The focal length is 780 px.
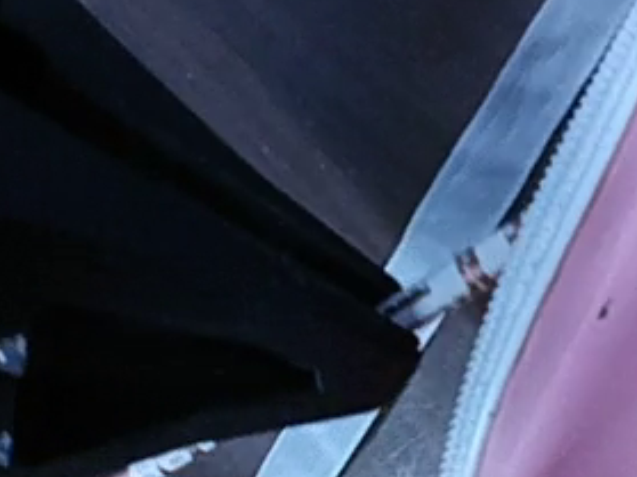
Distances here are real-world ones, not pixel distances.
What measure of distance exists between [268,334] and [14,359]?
1.33 inches

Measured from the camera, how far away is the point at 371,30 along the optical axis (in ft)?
0.655

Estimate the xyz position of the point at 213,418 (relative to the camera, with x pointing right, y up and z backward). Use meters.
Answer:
(-0.016, -0.027, -0.114)

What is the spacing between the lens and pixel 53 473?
105 millimetres

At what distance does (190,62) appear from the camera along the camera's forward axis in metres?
0.237

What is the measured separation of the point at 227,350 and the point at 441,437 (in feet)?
0.255

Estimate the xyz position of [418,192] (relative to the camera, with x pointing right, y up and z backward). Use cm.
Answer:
(2.4, 1.1, -18.5)

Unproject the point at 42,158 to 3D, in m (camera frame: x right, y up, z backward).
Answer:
(-0.031, 0.009, -0.082)

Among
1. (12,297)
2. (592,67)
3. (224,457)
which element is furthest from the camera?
(224,457)

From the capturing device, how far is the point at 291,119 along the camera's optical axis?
21.0 centimetres

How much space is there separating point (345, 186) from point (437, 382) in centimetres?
5.5

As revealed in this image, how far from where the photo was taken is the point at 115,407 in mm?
108

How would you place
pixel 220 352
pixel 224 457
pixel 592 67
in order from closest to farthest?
pixel 220 352, pixel 592 67, pixel 224 457

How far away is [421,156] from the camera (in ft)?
0.609

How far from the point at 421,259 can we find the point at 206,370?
0.267ft

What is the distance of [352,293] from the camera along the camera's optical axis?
122 mm

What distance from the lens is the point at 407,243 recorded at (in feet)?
0.605

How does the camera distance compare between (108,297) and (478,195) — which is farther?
(478,195)

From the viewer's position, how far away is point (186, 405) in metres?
0.111

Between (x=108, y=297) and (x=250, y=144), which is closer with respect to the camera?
(x=108, y=297)

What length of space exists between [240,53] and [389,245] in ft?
0.260

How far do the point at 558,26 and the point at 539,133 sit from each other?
27 mm
